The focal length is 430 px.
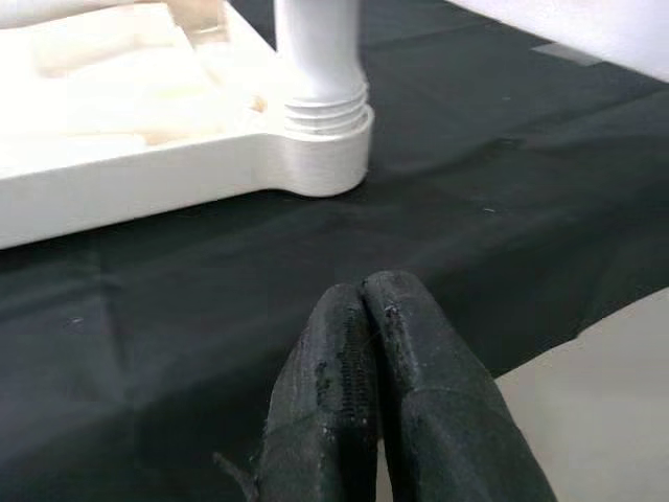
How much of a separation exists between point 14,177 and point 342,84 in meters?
0.17

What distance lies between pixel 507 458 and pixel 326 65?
0.21m

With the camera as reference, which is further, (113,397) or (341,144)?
(341,144)

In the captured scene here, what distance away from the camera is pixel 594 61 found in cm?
44.7

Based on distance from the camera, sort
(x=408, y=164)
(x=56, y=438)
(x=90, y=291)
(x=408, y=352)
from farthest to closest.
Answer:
(x=408, y=164) → (x=90, y=291) → (x=56, y=438) → (x=408, y=352)

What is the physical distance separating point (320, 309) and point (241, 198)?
0.18m

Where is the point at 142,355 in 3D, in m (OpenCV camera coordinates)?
(-0.083, 0.043, 0.178)

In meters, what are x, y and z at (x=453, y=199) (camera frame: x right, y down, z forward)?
(0.069, -0.033, 0.259)

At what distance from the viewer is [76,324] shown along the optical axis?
0.19m

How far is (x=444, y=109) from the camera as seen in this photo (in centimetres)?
34.6

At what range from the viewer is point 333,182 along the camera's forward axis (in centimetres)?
25.0

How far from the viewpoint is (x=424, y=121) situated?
1.075ft

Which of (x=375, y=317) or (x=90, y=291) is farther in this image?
(x=90, y=291)

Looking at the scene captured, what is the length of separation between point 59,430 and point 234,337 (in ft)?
0.23

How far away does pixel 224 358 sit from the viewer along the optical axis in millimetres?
178

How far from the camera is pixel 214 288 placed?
0.20m

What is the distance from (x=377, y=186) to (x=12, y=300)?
201 millimetres

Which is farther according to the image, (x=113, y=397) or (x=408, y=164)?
(x=408, y=164)

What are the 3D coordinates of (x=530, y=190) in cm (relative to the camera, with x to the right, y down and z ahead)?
(12.0, -3.9, 26.6)

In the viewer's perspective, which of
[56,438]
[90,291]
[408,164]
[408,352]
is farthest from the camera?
[408,164]

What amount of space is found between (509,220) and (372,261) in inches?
3.44

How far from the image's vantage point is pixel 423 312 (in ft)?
0.24

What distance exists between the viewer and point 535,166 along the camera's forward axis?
0.29m
